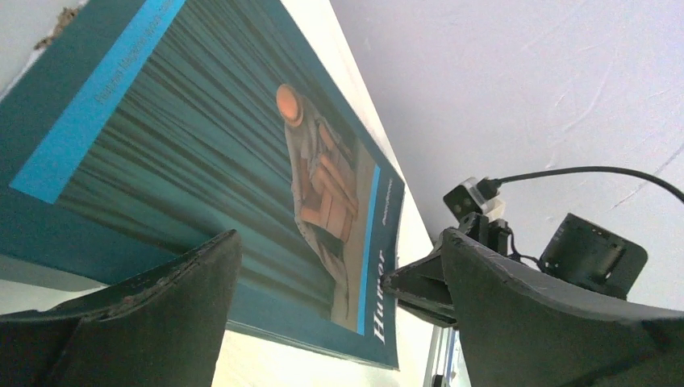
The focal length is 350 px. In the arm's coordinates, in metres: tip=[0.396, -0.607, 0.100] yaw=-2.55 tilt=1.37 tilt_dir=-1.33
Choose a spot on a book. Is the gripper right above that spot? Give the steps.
Book: at (184, 135)
Spot straight below the gripper: (269, 244)
Error right in the image ≈ -0.053 m
Error up in the image ≈ 0.037 m
Image right, in the arm's axes = (cos(yaw), sin(yaw)) = (cos(-2.55), sin(-2.55)) = (-0.830, -0.558)
Image up, in the arm's axes = (-sin(yaw), cos(yaw)) = (0.558, -0.830)
Move = error right × image right + error up × image up = -0.053 × (-0.830, -0.558) + 0.037 × (0.558, -0.830) = (0.065, -0.001) m
Goal = tip + move = (0.396, -0.607) + (0.065, -0.001) = (0.461, -0.608) m
Distance to move = √(0.065² + (-0.001)²) = 0.065 m
Lined up (within 0.02 m)? 0.065 ≥ 0.02, so no
